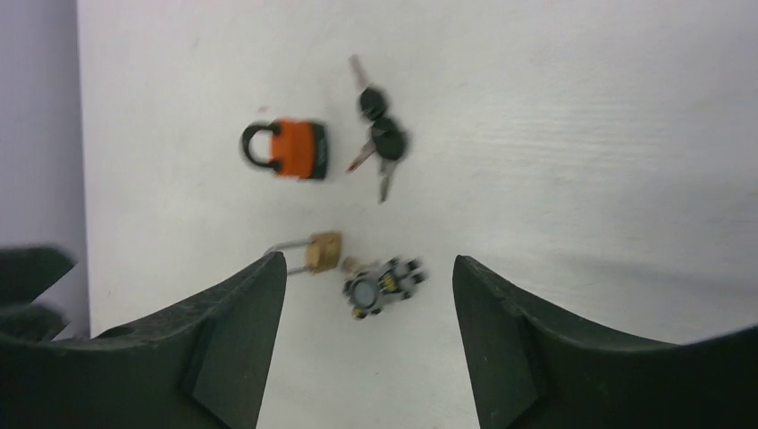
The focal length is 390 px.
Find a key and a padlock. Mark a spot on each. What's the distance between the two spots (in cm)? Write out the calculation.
Key: pixel (372, 100), depth ≈ 27.4 cm
Padlock: pixel (298, 160), depth ≈ 28.4 cm
Offset across the image ≈ 6.8 cm
Depth offset = 28.4 - 27.4 = 1.0 cm
Distance = √(offset across the image² + depth offset²) = √(6.8² + 1.0²) = 6.9 cm
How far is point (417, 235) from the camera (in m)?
0.269
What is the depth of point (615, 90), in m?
0.199
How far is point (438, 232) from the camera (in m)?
0.260
